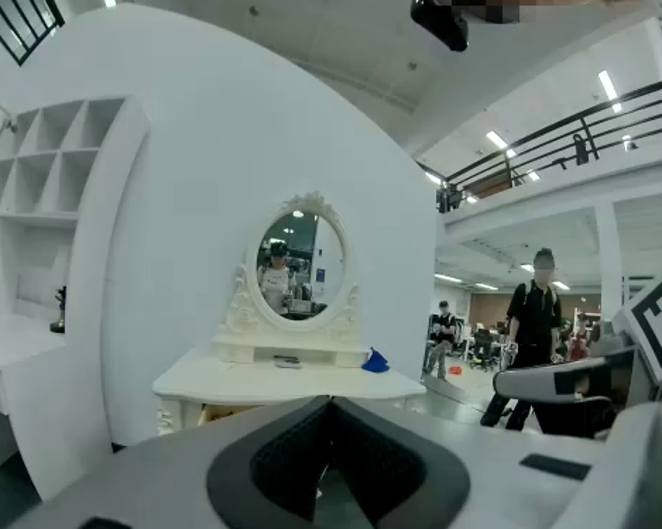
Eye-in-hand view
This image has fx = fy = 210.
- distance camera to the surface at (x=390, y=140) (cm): 140.8
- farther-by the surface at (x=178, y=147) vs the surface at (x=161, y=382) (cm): 46.5
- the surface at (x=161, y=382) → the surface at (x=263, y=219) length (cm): 82.3
